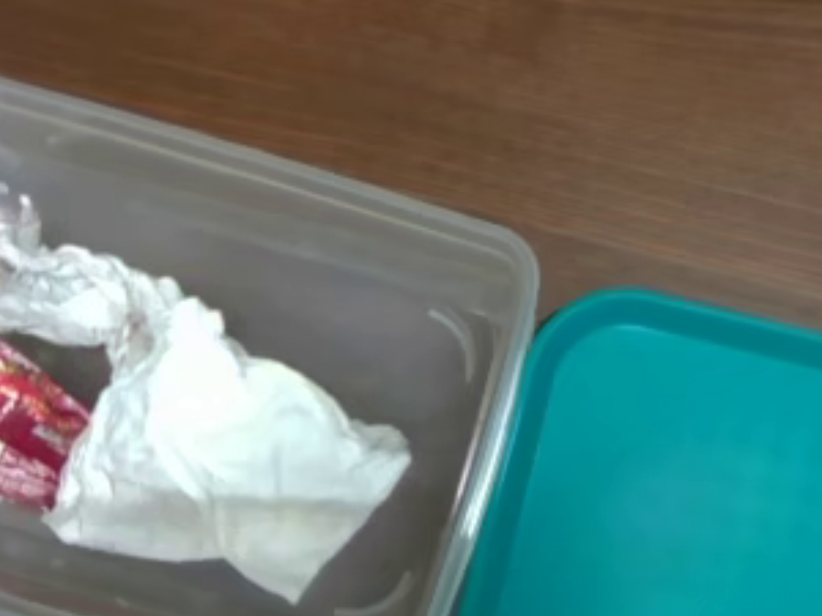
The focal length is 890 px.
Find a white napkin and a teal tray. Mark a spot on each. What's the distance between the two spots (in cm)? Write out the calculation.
White napkin: pixel (226, 469), depth ≈ 37.6 cm
Teal tray: pixel (804, 507), depth ≈ 41.3 cm
Offset across the image ≈ 25.7 cm
Depth offset = 41.3 - 37.6 = 3.7 cm
Total distance = √(offset across the image² + depth offset²) = √(25.7² + 3.7²) = 26.0 cm
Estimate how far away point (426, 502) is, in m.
0.408
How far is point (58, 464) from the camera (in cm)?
39.0
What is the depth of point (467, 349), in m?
0.420
